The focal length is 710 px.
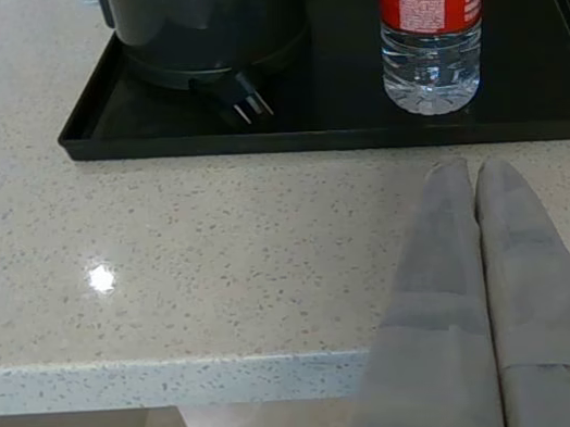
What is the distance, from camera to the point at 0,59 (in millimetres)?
584

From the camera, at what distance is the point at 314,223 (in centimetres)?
40.2

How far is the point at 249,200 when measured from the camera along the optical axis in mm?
424

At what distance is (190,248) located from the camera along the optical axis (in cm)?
40.1

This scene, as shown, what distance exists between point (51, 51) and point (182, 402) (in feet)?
1.11

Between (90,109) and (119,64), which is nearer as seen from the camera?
(90,109)

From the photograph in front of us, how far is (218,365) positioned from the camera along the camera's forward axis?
1.134 feet

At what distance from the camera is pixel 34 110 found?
20.69 inches

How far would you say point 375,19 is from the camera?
559mm

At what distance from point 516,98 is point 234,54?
0.19 meters

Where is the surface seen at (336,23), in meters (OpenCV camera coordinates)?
(0.042, -0.150, 0.560)

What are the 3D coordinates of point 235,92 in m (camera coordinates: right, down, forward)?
(-0.030, -0.076, 0.461)

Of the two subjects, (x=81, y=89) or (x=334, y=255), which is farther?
(x=81, y=89)

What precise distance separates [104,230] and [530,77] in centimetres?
29.9

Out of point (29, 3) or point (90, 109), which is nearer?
point (90, 109)

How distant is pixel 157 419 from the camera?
1306 mm

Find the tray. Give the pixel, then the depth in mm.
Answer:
(568,68), 480 mm

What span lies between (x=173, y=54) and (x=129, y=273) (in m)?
0.17
